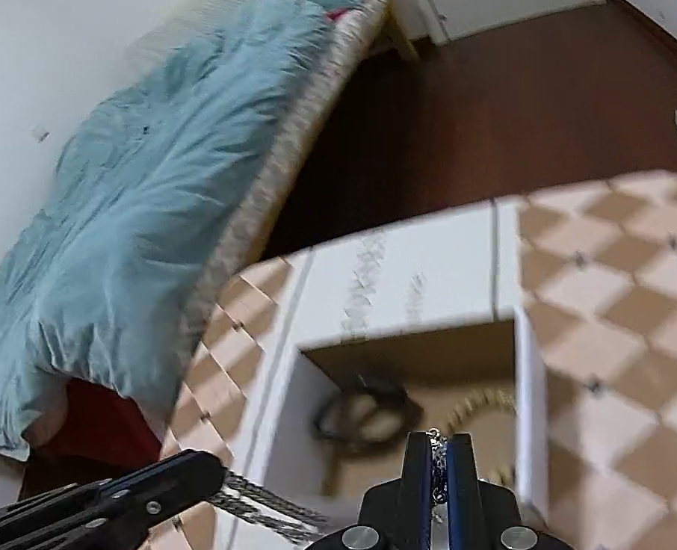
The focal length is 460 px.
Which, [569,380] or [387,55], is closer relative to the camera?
[569,380]

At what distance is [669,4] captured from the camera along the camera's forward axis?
41.29 inches

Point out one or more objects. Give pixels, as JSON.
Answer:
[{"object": "thin silver necklace", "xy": [438, 442]}]

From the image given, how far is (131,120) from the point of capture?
1.856 meters

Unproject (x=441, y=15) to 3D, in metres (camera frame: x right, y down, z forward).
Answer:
(0.453, -1.350, 2.063)

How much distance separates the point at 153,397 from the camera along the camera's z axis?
549 mm

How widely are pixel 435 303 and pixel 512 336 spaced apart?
0.123m

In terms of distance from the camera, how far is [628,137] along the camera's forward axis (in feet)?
3.413

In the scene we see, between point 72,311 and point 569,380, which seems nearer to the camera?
point 569,380

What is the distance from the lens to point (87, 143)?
180.2 cm

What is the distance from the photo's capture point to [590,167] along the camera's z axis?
3.415 feet

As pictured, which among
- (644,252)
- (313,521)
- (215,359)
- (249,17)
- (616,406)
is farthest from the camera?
(249,17)

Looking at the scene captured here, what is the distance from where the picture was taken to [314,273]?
526mm

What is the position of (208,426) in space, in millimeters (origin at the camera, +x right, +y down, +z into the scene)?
(-142, 153, 457)

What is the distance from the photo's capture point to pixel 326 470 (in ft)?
1.112

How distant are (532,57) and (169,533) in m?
1.937

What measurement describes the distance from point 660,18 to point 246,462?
72.40 inches

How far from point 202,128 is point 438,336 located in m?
0.712
